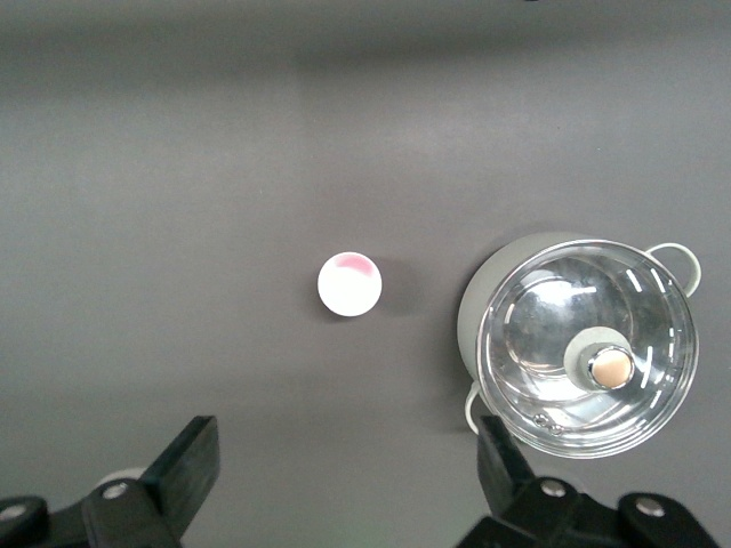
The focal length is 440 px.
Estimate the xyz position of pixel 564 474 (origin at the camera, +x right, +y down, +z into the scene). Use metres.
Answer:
(0.284, 0.288, 0.634)

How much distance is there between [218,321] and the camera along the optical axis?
622 millimetres

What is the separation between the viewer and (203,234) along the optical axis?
0.608 metres

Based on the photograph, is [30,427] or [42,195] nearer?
[42,195]

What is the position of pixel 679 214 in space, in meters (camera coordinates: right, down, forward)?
(0.415, -0.082, 0.585)

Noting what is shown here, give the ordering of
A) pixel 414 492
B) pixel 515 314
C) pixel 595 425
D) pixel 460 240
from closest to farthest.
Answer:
1. pixel 595 425
2. pixel 515 314
3. pixel 460 240
4. pixel 414 492

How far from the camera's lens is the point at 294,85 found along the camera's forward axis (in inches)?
22.86

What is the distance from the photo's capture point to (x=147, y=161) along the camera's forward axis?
0.598 m

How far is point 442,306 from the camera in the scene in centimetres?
61.1

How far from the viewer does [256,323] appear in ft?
2.038

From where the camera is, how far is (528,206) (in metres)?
0.591

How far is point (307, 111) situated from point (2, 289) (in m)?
0.504

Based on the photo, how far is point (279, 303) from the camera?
0.617 m

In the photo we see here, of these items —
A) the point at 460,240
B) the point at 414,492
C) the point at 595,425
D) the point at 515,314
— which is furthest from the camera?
the point at 414,492

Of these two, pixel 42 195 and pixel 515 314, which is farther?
pixel 42 195

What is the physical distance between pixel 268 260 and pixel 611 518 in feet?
1.806

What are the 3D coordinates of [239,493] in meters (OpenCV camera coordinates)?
(-0.192, 0.324, 0.652)

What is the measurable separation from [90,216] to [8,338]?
0.726ft

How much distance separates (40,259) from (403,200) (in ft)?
1.699

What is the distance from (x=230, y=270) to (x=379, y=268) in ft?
0.681

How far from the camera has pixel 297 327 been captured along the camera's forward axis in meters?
0.620

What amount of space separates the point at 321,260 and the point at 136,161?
28.6 centimetres

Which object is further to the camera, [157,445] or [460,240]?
[157,445]
